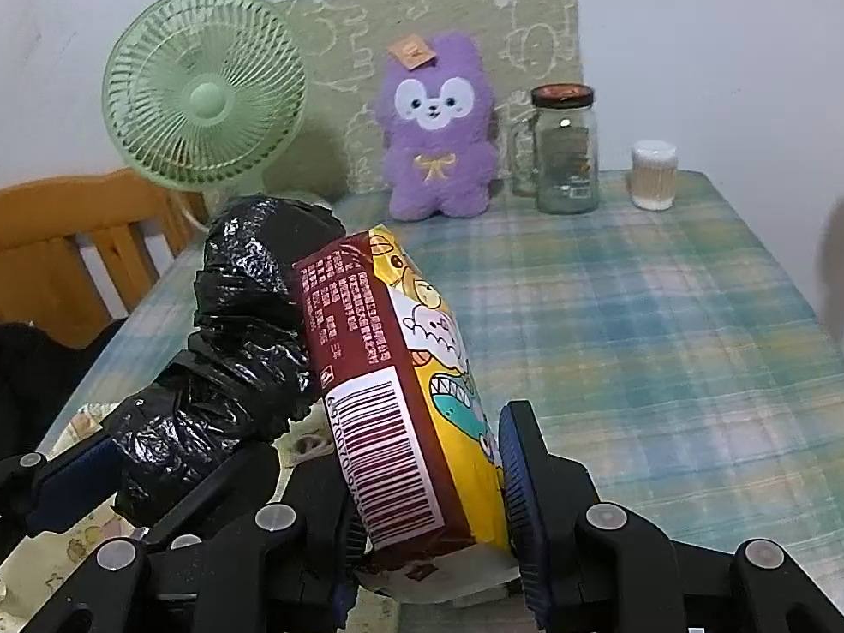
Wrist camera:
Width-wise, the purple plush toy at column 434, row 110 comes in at 12.4 cm.
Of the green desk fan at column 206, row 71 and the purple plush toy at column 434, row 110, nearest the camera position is the green desk fan.
